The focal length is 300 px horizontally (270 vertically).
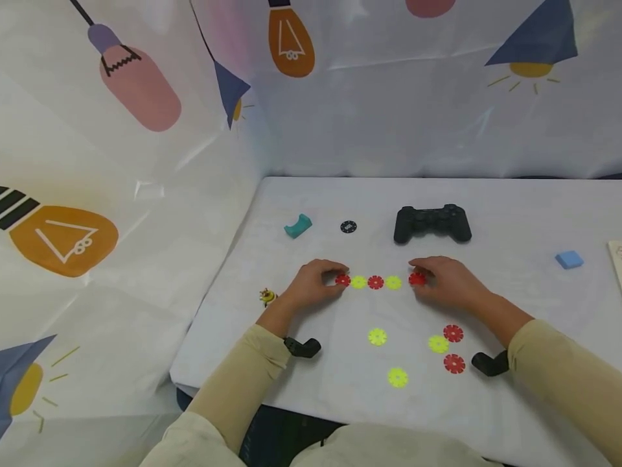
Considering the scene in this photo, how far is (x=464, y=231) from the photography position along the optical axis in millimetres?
598

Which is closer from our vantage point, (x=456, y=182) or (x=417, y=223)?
(x=417, y=223)

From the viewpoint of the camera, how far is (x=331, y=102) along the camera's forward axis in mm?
622

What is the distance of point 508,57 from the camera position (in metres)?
0.486

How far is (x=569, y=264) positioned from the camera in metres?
0.521

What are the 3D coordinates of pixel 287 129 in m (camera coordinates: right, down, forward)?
(-0.057, -0.278, 0.723)

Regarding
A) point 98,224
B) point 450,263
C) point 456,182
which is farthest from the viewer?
point 456,182

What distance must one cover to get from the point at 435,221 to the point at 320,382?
402mm

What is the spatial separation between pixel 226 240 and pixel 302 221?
0.612 ft

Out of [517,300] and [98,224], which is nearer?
[98,224]

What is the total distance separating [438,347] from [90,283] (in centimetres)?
55.5

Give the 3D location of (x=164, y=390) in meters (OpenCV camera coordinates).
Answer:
(-0.284, 0.341, 0.588)

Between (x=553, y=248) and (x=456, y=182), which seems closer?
(x=553, y=248)

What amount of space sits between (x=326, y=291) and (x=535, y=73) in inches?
22.17

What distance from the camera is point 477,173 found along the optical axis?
0.708 meters

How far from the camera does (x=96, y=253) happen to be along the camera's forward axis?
0.442 m

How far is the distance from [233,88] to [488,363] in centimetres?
70.3

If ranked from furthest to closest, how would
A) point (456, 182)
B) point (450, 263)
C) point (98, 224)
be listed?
point (456, 182), point (450, 263), point (98, 224)

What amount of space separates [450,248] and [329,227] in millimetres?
270

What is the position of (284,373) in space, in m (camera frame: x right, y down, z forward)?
(-0.046, 0.278, 0.531)

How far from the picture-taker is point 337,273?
2.002 ft

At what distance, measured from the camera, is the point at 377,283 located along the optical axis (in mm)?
598

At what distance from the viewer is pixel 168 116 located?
478 mm
